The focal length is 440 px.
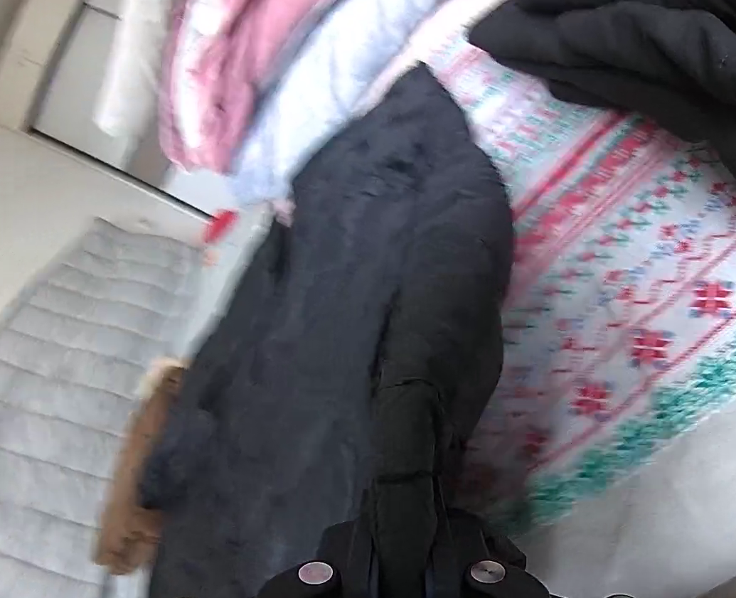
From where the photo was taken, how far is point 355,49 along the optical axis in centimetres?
52.2

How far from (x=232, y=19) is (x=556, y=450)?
2.072 ft

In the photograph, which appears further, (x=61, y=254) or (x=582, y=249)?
(x=61, y=254)

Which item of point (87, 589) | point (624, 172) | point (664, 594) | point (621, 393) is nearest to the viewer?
point (664, 594)

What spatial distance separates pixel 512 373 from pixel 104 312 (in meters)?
1.527

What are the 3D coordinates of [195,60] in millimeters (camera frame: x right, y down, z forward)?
(-263, -371, 561)

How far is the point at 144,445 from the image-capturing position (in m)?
0.738

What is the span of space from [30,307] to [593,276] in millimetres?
1626

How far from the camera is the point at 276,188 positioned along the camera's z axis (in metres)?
0.728

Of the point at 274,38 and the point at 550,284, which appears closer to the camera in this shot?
the point at 550,284

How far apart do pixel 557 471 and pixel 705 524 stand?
0.195 feet

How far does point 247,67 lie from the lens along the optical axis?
572 mm

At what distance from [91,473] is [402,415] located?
3.672 ft

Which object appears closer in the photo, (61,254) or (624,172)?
(624,172)

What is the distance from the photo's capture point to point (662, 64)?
0.331ft

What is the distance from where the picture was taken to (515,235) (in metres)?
0.219

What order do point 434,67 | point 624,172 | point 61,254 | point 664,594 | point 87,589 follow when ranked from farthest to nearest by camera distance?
point 61,254
point 87,589
point 434,67
point 624,172
point 664,594

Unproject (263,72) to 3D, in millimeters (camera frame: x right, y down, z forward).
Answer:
(-160, -346, 588)

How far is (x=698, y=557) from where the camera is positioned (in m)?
0.081

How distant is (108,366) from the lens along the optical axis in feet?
3.866

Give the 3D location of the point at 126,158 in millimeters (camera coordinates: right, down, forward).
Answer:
(-1382, -853, 2161)

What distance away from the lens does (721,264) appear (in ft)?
0.377

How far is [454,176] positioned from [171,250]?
5.890ft
